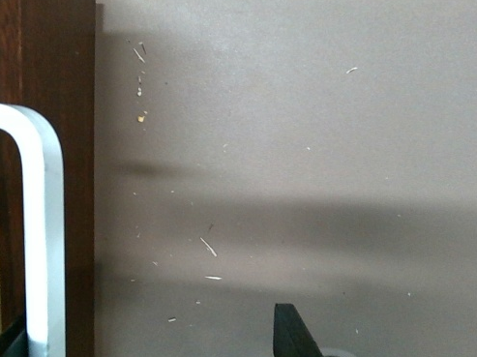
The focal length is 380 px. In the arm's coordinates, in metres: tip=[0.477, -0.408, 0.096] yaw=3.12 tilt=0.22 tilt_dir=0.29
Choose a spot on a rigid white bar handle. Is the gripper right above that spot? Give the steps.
Rigid white bar handle: pixel (42, 226)
Going straight down, the gripper lands at: (204, 235)
Offset right in the picture ≈ -0.024 m
Offset up in the picture ≈ 0.053 m
Picture right, in the arm's axes = (cos(yaw), sin(yaw)) = (cos(3.12), sin(3.12)) = (-1.000, 0.022)
Picture up, in the arm's axes = (-sin(yaw), cos(yaw)) = (-0.022, -1.000)
Move = offset right * picture right + offset up * picture up = -0.024 * (-1.000, 0.022) + 0.053 * (-0.022, -1.000) = (0.023, -0.054) m
Goal = tip + move = (0.477, -0.408) + (0.023, -0.054) = (0.500, -0.462) m
Length of the move = sqrt(0.023^2 + (-0.054)^2) = 0.059 m
Lined up (within 0.02 m)? 0.059 >= 0.02, so no
